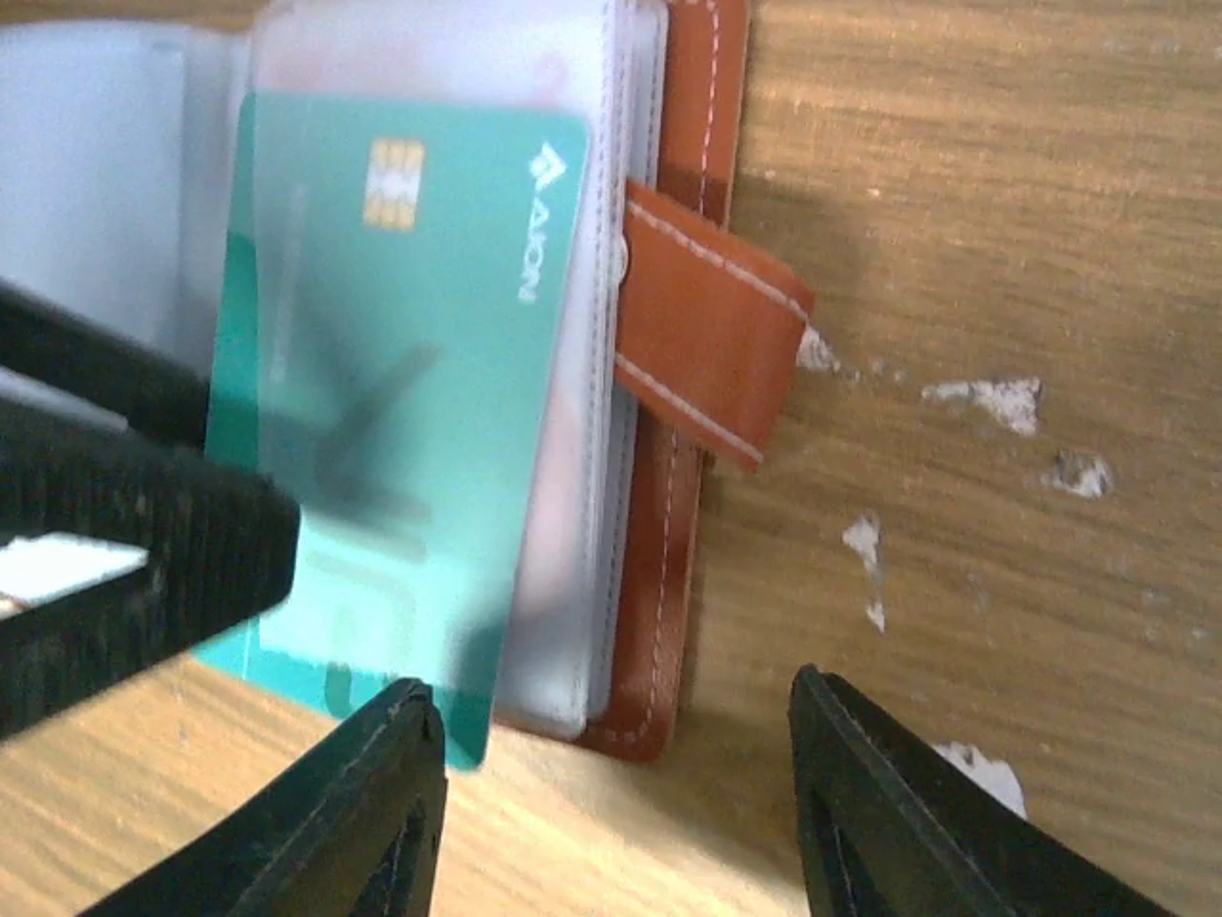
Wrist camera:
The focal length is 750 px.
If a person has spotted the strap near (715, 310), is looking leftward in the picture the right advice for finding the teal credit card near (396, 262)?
yes
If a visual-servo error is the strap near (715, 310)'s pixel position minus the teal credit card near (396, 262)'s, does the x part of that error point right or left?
right
